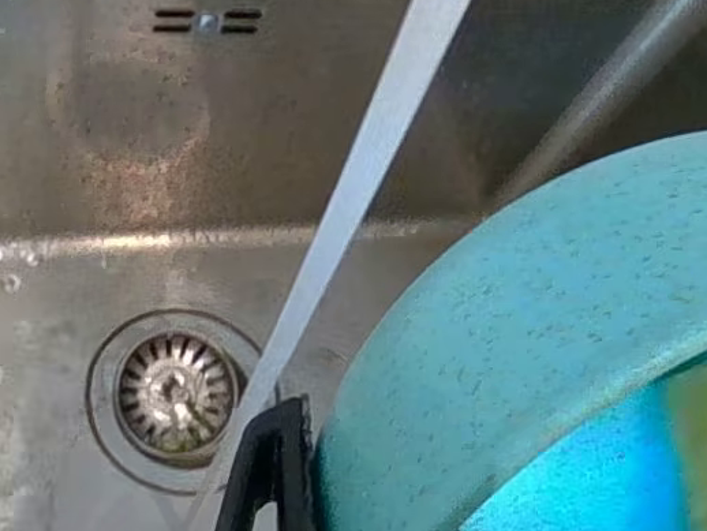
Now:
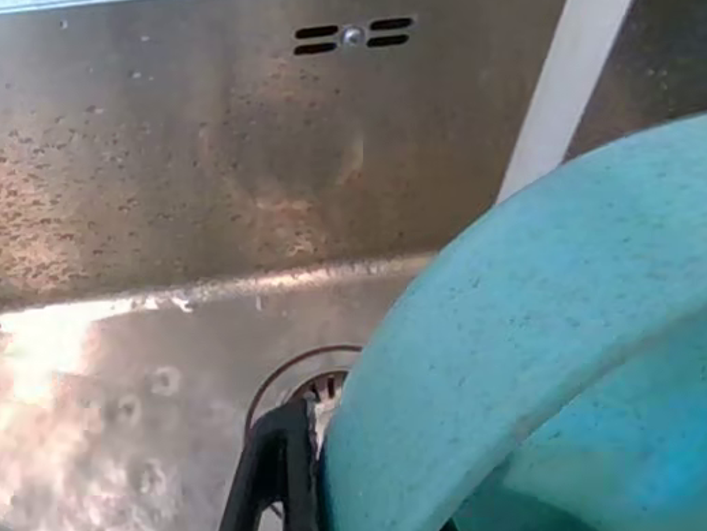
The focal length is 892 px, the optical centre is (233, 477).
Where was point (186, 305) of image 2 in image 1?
[32, 258]
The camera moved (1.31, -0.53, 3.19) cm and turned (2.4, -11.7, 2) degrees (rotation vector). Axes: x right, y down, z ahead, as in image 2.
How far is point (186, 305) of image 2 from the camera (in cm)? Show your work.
In image 1: (32, 258)
Lens distortion: small
Without the rotation = (32, 258) rotated by (-2.4, 11.7, -2) degrees = (212, 306)
Disparity in x = 212 - 186 = 26 px
Pixels from centre = 212 - 233 = -21 px
Depth = (focal length × move right - pixels from centre × move ahead) / disparity = (892 × 1.31 - (-21) × 3.19) / 26 = (1168.52 - (-66.99)) / 26 = 1235.51 / 26 = 47.5 cm
